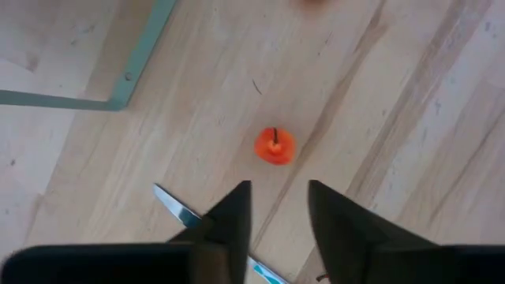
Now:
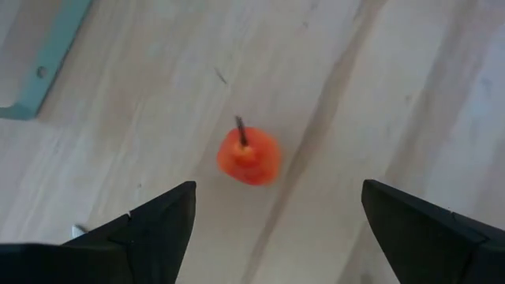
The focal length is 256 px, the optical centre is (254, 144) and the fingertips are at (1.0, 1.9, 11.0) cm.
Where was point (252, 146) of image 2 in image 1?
[280, 143]
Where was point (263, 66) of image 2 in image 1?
[287, 83]
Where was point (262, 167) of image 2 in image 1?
[283, 156]
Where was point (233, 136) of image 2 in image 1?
[267, 136]
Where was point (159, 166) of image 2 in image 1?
[212, 147]
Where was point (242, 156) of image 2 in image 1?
[273, 148]
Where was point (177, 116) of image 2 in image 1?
[226, 113]
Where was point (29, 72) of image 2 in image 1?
[120, 76]
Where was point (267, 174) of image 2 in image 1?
[286, 160]
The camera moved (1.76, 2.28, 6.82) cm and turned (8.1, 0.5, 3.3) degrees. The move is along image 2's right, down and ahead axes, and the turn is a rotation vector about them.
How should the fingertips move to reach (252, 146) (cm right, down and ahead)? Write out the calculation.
In image 1: (280, 143)
Lens distortion: small
Corrected for the turn = (280, 143) rotated by (-8.1, -0.5, -3.3) degrees = (279, 178)
Parallax in y = 178 - 146 = 32 px
Pixels from centre = 178 - 144 = 34 px
Depth = (focal length · move down - pixels from centre · move ahead) / parallax = (256 · 2.28 - 34 · 6.82) / 32 = (583.68 - 231.88) / 32 = 351.8 / 32 = 11.0 cm
Right of the camera = (x - centre x) · depth / focal length = (252 - 254) · 11.0 / 256 = -0.1 cm
Down from the camera = (y - centre y) · depth / focal length = (146 - 144) · 11.0 / 256 = 0.1 cm
From the fingertips = (right, down, depth) - fingertips = (-0.1, 0.1, 11.0) - (1.0, 1.9, 11.0) = (-1.1, -1.8, 0.0) cm
Between the fingers? maybe
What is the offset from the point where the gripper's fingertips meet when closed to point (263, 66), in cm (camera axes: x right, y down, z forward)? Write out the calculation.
In image 1: (287, 83)
Lens distortion: small
Corrected for the turn = (287, 83) rotated by (-8.1, -0.5, -3.3) degrees = (282, 119)
Parallax in y = 119 - 66 = 53 px
Pixels from centre = 119 - 144 = -25 px
Depth = (focal length · move down - pixels from centre · move ahead) / parallax = (256 · 2.28 - (-25) · 6.82) / 53 = (583.68 - (-170.5)) / 53 = 754.18 / 53 = 14.2 cm
Right of the camera = (x - centre x) · depth / focal length = (263 - 254) · 14.2 / 256 = 0.5 cm
Down from the camera = (y - centre y) · depth / focal length = (66 - 144) · 14.2 / 256 = -4.3 cm
From the fingertips = (right, down, depth) - fingertips = (0.5, -4.3, 14.2) - (1.0, 1.9, 11.0) = (-0.5, -6.2, 3.2) cm
Between the fingers? no
